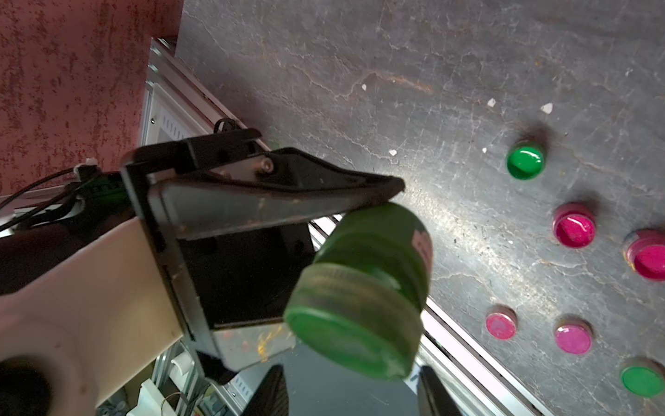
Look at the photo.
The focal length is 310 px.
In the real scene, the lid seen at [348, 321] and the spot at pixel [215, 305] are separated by 8 cm, point to point.
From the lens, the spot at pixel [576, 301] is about 30 cm away.
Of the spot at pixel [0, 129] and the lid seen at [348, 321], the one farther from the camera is the spot at pixel [0, 129].
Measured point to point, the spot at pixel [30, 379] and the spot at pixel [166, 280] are 6 cm apart.
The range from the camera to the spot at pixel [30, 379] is 8 cm.
